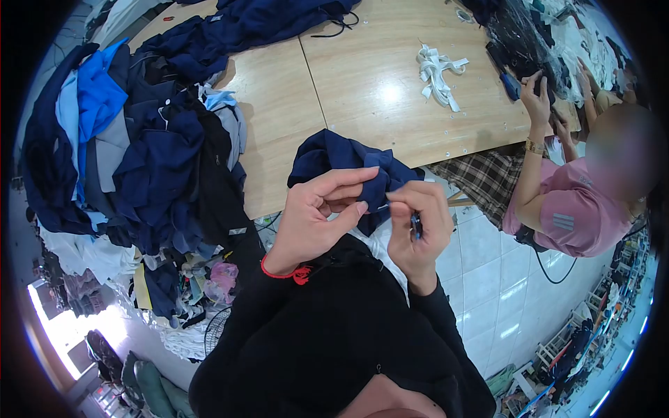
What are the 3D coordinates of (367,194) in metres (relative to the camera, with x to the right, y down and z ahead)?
(0.036, -0.016, 0.254)

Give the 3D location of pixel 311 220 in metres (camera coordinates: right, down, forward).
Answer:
(-0.030, 0.014, 0.243)

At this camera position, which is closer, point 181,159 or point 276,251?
point 276,251

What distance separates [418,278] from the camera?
0.282 m

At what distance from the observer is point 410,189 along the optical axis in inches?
9.38

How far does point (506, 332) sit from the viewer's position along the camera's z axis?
4.944 ft

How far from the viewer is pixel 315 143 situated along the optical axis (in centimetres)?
44.4

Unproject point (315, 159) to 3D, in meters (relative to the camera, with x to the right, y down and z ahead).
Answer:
(-0.050, -0.107, 0.468)

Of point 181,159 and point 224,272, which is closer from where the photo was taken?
point 181,159

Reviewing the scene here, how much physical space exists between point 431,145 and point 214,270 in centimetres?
103.3

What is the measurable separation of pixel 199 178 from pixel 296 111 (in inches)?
11.56

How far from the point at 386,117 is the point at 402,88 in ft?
0.336

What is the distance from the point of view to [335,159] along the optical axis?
0.415 meters

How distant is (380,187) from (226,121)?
0.418 m

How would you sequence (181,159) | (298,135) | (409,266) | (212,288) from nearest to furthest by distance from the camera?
1. (409,266)
2. (181,159)
3. (298,135)
4. (212,288)

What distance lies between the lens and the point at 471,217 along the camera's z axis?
133.8 cm

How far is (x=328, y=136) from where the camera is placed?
0.422m

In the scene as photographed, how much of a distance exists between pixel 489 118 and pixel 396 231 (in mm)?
550

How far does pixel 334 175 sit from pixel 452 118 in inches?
18.28

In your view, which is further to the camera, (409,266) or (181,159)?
(181,159)

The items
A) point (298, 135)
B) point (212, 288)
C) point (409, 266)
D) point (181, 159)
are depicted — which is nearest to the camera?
point (409, 266)

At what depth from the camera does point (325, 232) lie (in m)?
0.242

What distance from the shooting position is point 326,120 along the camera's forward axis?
505mm
